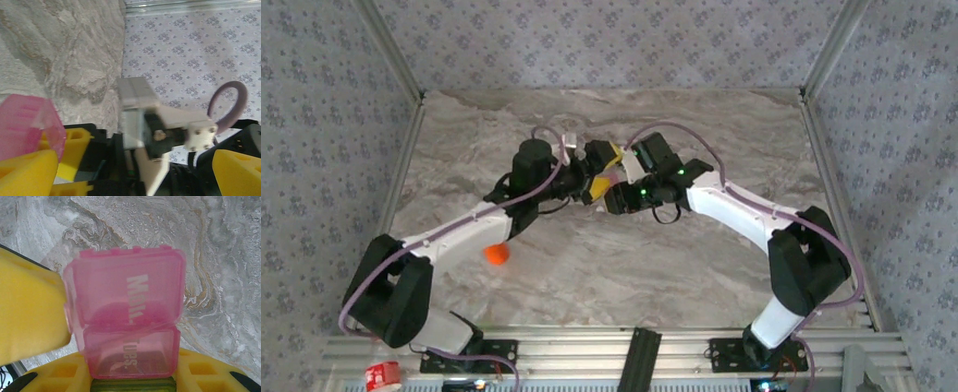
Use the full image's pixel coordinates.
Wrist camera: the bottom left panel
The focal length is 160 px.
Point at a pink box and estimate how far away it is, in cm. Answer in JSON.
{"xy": [126, 290], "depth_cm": 6.0}
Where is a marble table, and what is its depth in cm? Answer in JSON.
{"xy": [220, 257], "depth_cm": 18.1}
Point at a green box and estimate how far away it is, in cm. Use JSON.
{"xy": [130, 386], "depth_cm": 6.8}
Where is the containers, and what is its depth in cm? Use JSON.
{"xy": [128, 330], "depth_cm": 6.4}
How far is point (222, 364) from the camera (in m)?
0.068
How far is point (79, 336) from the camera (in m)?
0.064
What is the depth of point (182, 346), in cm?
19.2
